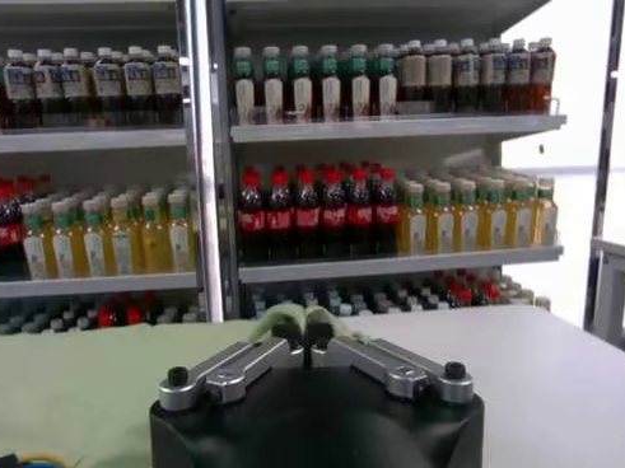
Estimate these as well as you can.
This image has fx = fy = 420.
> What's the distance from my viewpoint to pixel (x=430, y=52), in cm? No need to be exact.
112 cm
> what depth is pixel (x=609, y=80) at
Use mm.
1034 mm
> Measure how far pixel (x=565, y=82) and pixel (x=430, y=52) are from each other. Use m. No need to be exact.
0.83 m
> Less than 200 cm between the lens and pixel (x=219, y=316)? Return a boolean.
true
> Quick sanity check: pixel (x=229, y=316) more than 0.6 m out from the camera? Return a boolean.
true
